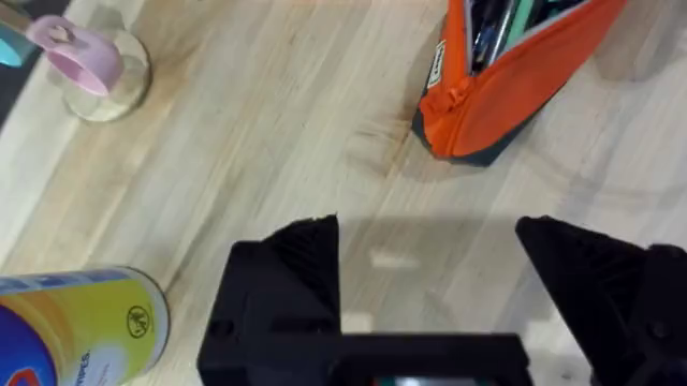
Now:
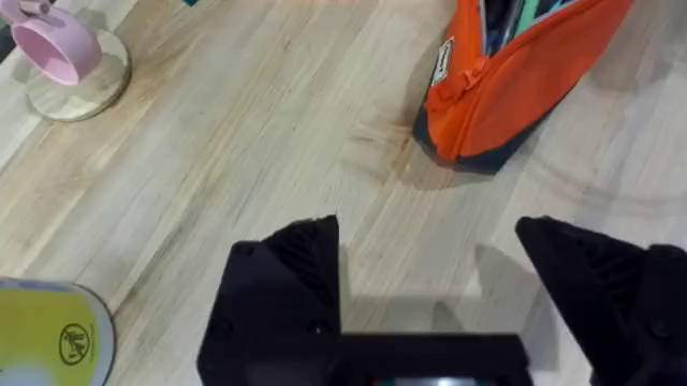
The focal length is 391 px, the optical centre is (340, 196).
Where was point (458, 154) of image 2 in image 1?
[451, 154]
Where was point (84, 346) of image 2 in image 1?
[146, 322]
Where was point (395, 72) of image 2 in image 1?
[396, 64]
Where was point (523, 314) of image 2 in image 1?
[506, 293]
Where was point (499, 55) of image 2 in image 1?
[482, 75]
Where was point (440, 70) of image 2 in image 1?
[435, 72]
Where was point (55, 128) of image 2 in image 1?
[93, 129]
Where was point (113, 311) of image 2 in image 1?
[164, 289]
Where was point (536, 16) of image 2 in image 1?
[522, 31]
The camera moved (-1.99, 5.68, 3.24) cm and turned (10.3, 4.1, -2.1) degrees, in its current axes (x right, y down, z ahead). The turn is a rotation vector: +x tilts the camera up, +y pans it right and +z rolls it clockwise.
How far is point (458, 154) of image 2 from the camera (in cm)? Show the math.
In image 1: (451, 154)
Lens distortion: small
Without the rotation = (451, 154) rotated by (-10.3, -4.1, 2.1) degrees = (421, 228)
Parallax in y = 228 - 154 = 74 px
Pixels from centre = 228 - 196 = 32 px
Depth = (focal length * move down - pixels from centre * move ahead) / parallax = (391 * 5.68 - 32 * 3.24) / 74 = (2220.88 - 103.68) / 74 = 2117.2 / 74 = 28.6 cm
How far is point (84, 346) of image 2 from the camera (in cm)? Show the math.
In image 1: (146, 322)
Lens distortion: small
Without the rotation = (146, 322) rotated by (-10.3, -4.1, 2.1) degrees = (86, 404)
Parallax in y = 404 - 346 = 58 px
Pixels from centre = 404 - 196 = 208 px
Depth = (focal length * move down - pixels from centre * move ahead) / parallax = (391 * 5.68 - 208 * 3.24) / 58 = (2220.88 - 673.92) / 58 = 1546.96 / 58 = 26.7 cm
